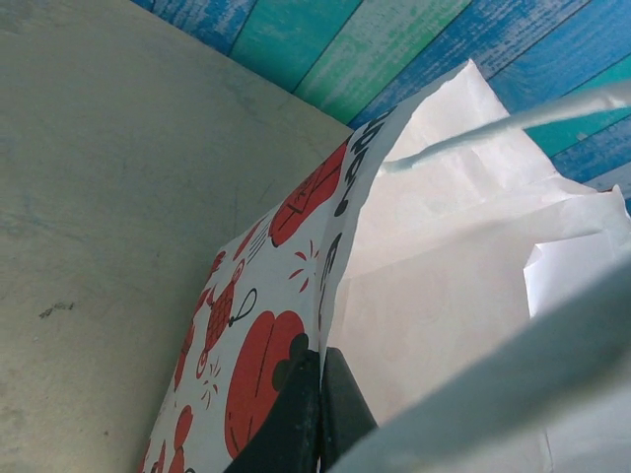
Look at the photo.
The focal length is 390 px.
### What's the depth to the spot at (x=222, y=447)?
12.5 centimetres.

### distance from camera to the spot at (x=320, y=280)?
It's 11.2 centimetres away.

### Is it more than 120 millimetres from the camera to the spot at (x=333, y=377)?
No

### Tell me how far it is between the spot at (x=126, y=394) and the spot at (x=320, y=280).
Around 24.7 centimetres.

